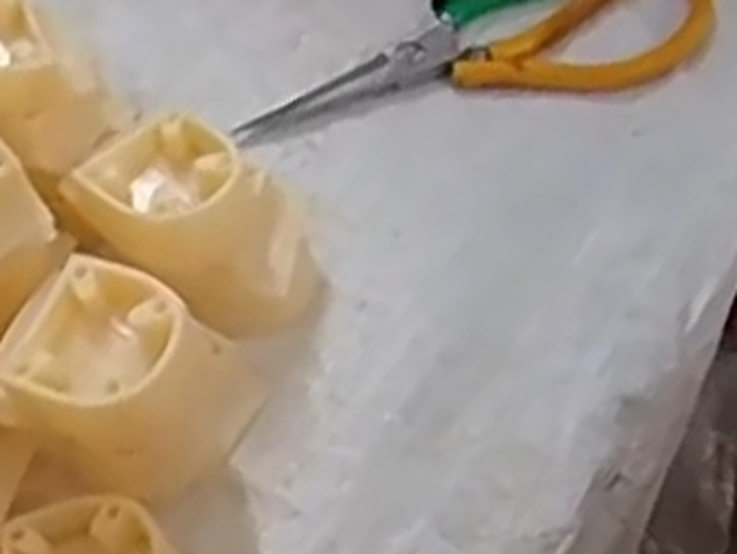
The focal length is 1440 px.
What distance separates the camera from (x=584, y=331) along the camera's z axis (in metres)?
0.487

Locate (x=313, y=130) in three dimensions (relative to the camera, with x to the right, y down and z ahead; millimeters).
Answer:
(-21, -56, 550)

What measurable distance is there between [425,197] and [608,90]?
91 mm

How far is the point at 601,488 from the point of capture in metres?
0.463

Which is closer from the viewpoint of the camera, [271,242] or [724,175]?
[271,242]

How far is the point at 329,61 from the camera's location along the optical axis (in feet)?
1.899

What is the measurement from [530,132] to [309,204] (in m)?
0.090

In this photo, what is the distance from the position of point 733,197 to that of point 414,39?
139 mm

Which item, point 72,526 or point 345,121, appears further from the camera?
point 345,121

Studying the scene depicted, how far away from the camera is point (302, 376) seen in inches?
18.98

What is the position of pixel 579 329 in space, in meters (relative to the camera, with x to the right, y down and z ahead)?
(0.071, 0.018, 0.487)

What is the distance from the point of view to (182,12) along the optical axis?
24.13 inches

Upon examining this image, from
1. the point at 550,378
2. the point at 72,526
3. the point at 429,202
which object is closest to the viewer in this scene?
the point at 72,526

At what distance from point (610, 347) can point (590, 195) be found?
6.9 centimetres

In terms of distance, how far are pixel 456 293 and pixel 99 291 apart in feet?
0.443

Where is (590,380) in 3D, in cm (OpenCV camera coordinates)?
(7.3, 3.4, 47.6)

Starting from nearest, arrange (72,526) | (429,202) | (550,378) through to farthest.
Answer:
1. (72,526)
2. (550,378)
3. (429,202)

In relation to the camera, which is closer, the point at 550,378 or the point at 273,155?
the point at 550,378

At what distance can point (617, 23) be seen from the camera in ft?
1.884

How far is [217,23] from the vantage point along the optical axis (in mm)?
610

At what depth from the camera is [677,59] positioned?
56.9 centimetres

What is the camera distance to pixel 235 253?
1.555 ft

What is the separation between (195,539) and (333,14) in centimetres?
24.9
